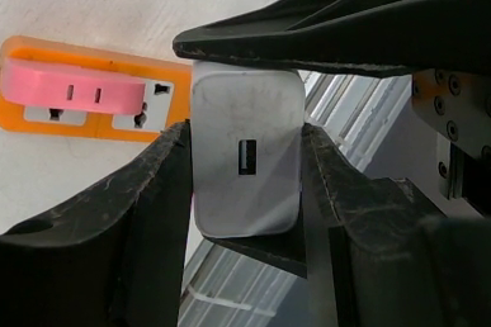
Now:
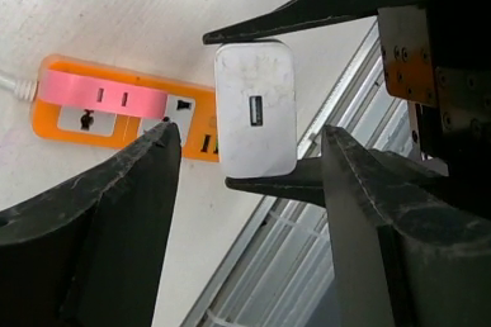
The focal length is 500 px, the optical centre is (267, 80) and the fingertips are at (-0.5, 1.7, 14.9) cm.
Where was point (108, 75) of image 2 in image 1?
[78, 60]
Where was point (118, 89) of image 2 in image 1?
[90, 85]
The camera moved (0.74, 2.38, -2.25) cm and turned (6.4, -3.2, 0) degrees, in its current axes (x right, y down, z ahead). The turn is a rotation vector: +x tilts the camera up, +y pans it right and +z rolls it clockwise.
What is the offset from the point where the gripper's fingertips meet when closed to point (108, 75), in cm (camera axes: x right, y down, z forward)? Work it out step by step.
Same point in image 1: (78, 60)
Lens distortion: small
With the camera's turn undone = (78, 60) rotated by (-6.4, 3.2, 0) degrees = (109, 116)
Parallax in y = 116 - 75 = 41 px
Pixels from centre = 116 - 80 = 36 px
Depth = (focal length * move down - pixels from centre * move ahead) / parallax = (500 * 2.38 - 36 * (-2.25)) / 41 = (1190 - (-81)) / 41 = 1271 / 41 = 31.0 cm
Right of the camera = (x - centre x) * depth / focal length = (108 - 267) * 31.0 / 500 = -9.9 cm
Down from the camera = (y - centre y) * depth / focal length = (75 - 80) * 31.0 / 500 = -0.3 cm
Offset = (right, down, depth) - fingertips = (-9.9, -0.3, 31.0) - (-0.5, 1.7, 14.9) = (-9.4, -2.0, 16.1) cm
Between the fingers? no
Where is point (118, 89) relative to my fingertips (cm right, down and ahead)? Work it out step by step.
Same point in image 1: (90, 85)
Lens distortion: small
With the camera's turn undone = (90, 85) rotated by (-6.4, 3.2, 0) degrees = (120, 141)
Parallax in y = 141 - 89 = 52 px
Pixels from centre = 141 - 80 = 61 px
Depth = (focal length * move down - pixels from centre * move ahead) / parallax = (500 * 2.38 - 61 * (-2.25)) / 52 = (1190 - (-137.25)) / 52 = 1327.25 / 52 = 25.5 cm
Right of the camera = (x - centre x) * depth / focal length = (118 - 267) * 25.5 / 500 = -7.6 cm
Down from the camera = (y - centre y) * depth / focal length = (89 - 80) * 25.5 / 500 = 0.5 cm
Offset = (right, down, depth) - fingertips = (-7.6, 0.5, 25.5) - (-0.5, 1.7, 14.9) = (-7.1, -1.2, 10.6) cm
Between the fingers? no
